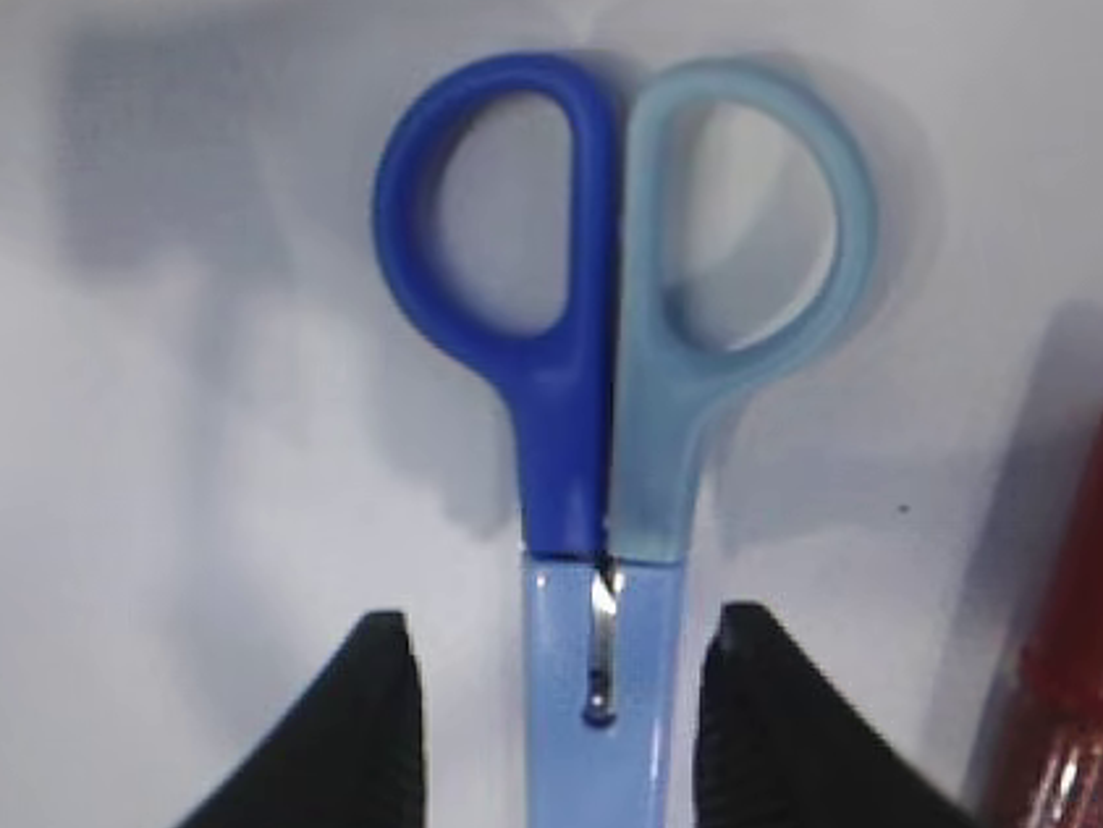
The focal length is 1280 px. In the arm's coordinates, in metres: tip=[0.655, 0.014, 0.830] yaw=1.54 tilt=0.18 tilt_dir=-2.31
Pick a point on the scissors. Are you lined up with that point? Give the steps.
Scissors: pixel (614, 396)
Where the gripper would land: (574, 544)
Gap right in the image: about 0.004 m
Gap up in the image: about 0.016 m
Image right, in the arm's axes = (cos(yaw), sin(yaw)) = (cos(1.54), sin(1.54)) = (0.031, 1.000)
Image up, in the arm's axes = (-sin(yaw), cos(yaw)) = (-1.000, 0.031)
Move = gap right * image right + gap up * image up = 0.004 * (0.031, 1.000) + 0.016 * (-1.000, 0.031) = (-0.016, 0.004) m
Target = tip + move = (0.655, 0.014) + (-0.016, 0.004) = (0.639, 0.018) m
Length of the move = sqrt((-0.016)^2 + 0.004^2) = 0.016 m
Lined up (within 0.02 m)? 0.016 < 0.02, so yes
